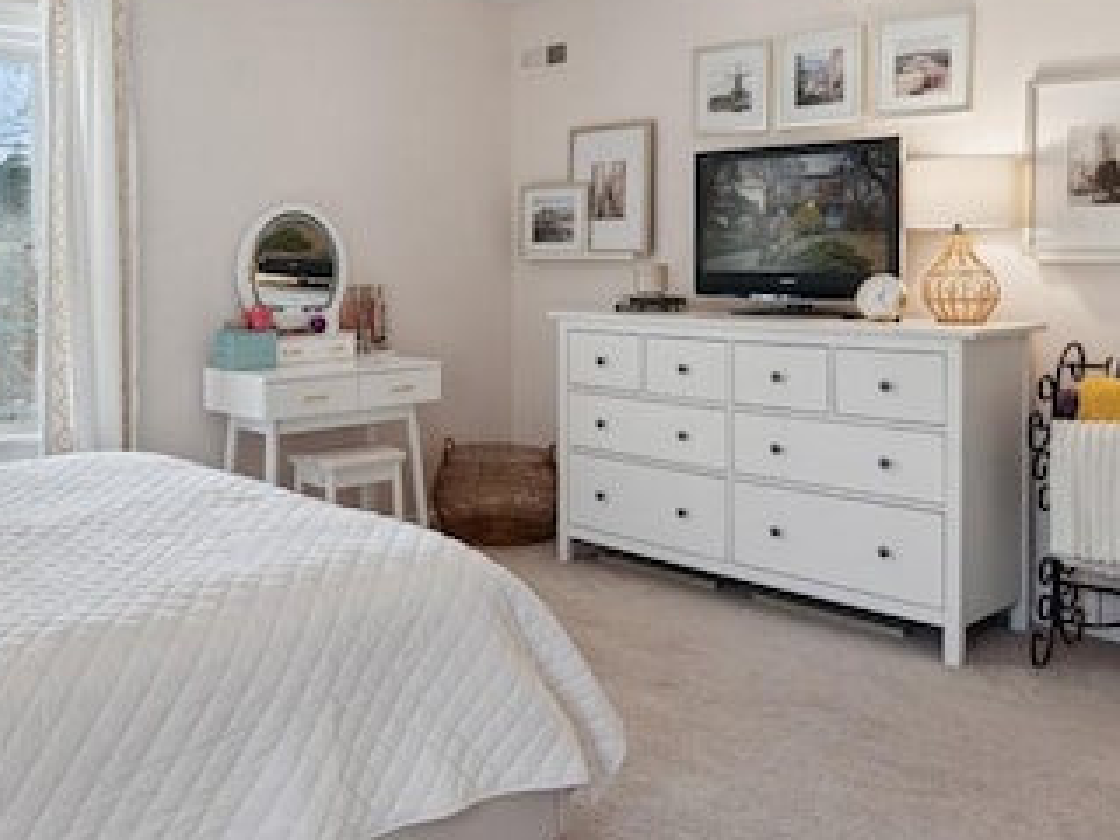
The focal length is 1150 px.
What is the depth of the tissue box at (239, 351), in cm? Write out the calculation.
Endpoints: (211, 349), (278, 352)
Actual size ~ 26.3 cm
Size in pixels = sqrt((278 - 211)**2 + (352 - 349)**2) = 67 px
Depth = focal length * actual size / size in pixels = 1150 * 26.3 / 67 = 451.4 cm
